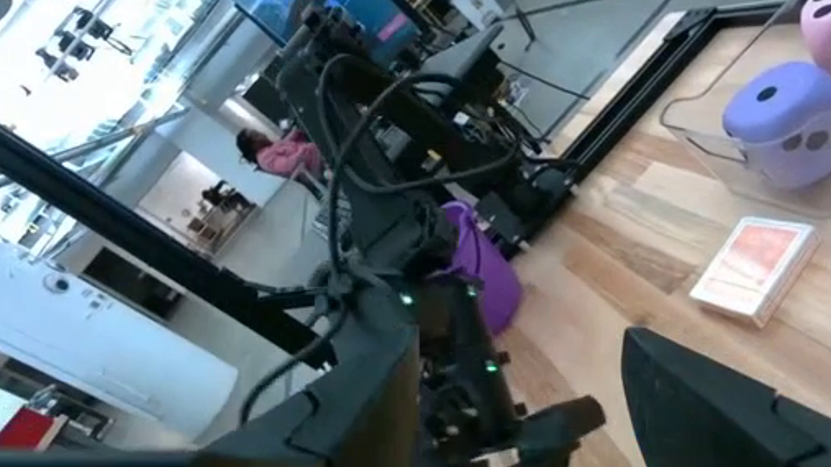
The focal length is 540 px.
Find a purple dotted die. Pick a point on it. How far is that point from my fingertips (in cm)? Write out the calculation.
Where the fingertips would meet: at (524, 346), depth ≈ 10.9 cm
Purple dotted die: at (790, 115), depth ≈ 42.9 cm
Forward = object depth - fingertip depth = 42.9 - 10.9 = 32.0 cm
Right of the fingertips ≈ 24.6 cm
Down from the fingertips ≈ -13.2 cm
Distance = sqrt(forward^2 + right^2 + down^2) = sqrt(32.0^2 + 24.6^2 + (-13.2)^2) = 42.5 cm
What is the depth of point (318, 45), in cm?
47.7
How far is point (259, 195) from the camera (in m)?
5.363
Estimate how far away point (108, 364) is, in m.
3.694
